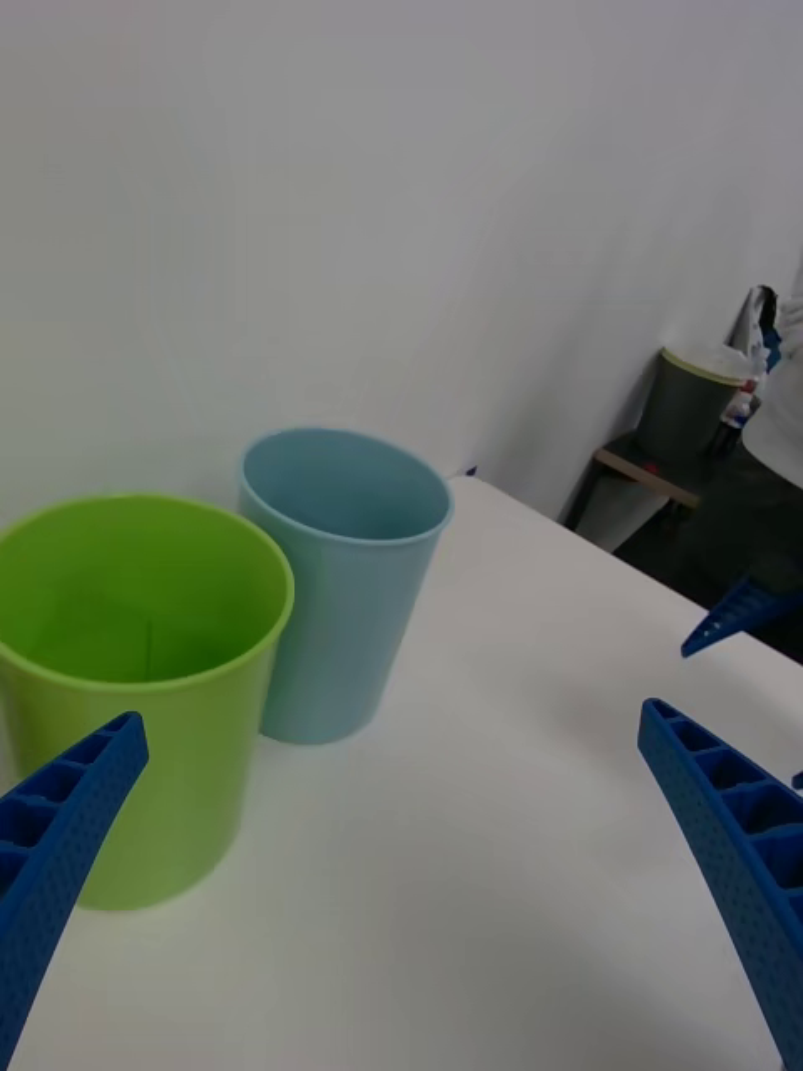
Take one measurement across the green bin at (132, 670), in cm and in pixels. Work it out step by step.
Physical size ~ 26.7 cm
Opposite edges: (147, 496), (147, 906)
Size in pixels = 906 - 496 = 410 px
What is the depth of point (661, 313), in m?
1.394
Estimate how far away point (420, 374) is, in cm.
80.4
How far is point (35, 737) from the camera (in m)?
0.326
